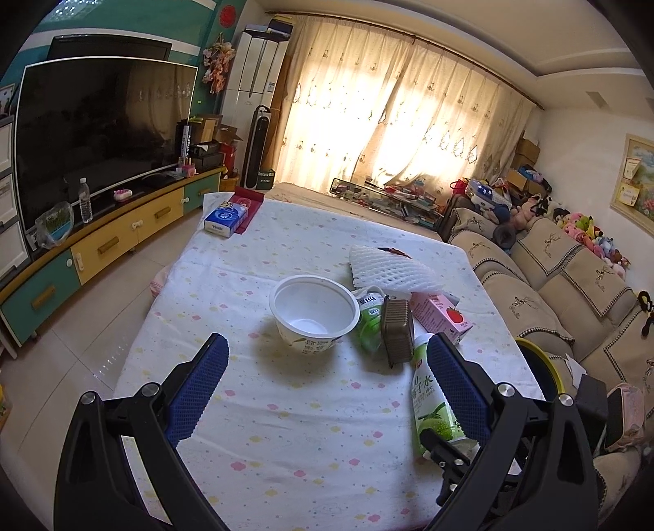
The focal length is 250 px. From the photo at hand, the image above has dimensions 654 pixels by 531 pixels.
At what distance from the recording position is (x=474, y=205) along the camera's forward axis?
2140mm

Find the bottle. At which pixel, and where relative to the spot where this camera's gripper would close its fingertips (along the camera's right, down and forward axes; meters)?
(433, 404), offset (0.101, 0.090, 0.061)

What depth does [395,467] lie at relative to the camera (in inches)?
6.82

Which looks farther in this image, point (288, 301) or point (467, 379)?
point (288, 301)

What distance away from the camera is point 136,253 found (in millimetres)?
1309

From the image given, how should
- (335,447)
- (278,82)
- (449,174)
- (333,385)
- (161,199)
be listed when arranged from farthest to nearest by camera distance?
(449,174) → (278,82) → (161,199) → (333,385) → (335,447)

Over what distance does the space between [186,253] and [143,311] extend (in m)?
1.001

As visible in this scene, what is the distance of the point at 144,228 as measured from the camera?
4.223ft

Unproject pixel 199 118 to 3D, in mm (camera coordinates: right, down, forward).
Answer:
(-1058, -1280, 1659)

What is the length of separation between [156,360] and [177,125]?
206.2 centimetres

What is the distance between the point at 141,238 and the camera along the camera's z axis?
1282mm

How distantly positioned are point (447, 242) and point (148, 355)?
2529 mm

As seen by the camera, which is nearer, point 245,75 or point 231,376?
point 231,376

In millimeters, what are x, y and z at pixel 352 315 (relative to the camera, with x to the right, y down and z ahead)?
(29, 49, 263)

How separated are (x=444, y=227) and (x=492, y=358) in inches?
96.59

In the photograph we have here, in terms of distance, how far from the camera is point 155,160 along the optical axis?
4.781 ft

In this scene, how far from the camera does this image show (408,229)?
7.691 ft

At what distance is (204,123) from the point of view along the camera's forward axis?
5.276 ft

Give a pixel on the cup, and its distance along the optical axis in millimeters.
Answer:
(313, 313), 306 millimeters
